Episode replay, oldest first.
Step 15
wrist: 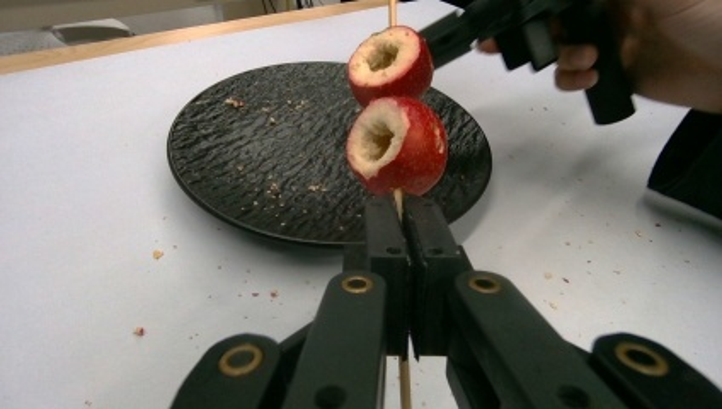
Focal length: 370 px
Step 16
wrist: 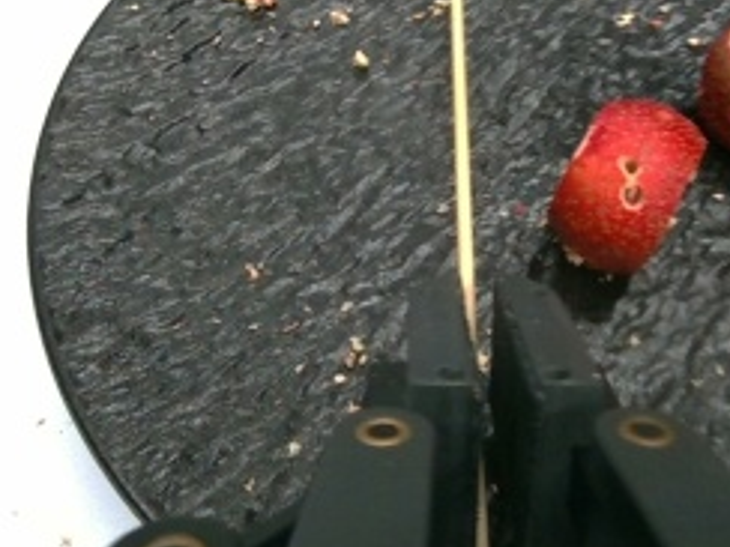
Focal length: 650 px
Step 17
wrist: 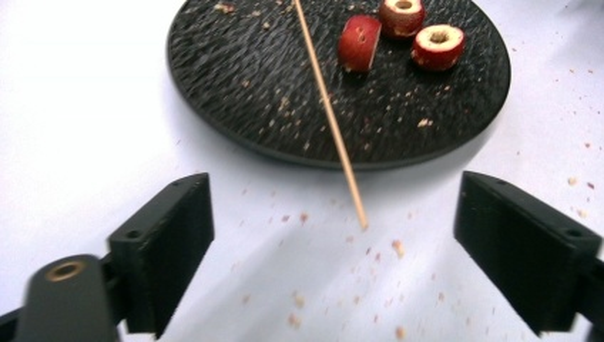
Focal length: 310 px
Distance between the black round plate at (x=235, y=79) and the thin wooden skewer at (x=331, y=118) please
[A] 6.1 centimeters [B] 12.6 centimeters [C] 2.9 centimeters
[A] 6.1 centimeters
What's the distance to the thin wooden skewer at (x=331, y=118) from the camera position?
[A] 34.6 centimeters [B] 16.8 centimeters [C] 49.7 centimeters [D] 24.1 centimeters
[B] 16.8 centimeters
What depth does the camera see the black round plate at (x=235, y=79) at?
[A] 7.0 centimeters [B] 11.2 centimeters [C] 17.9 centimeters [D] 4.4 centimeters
[C] 17.9 centimeters
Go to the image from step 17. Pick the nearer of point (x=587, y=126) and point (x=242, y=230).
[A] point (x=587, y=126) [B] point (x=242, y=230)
[B] point (x=242, y=230)
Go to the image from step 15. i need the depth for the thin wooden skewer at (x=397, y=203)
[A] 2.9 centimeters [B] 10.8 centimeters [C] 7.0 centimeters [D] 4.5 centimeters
[B] 10.8 centimeters
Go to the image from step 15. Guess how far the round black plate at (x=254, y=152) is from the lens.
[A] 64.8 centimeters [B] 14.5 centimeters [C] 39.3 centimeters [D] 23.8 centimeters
[D] 23.8 centimeters
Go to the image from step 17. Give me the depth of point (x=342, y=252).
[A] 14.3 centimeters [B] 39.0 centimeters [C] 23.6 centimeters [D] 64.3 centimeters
[A] 14.3 centimeters
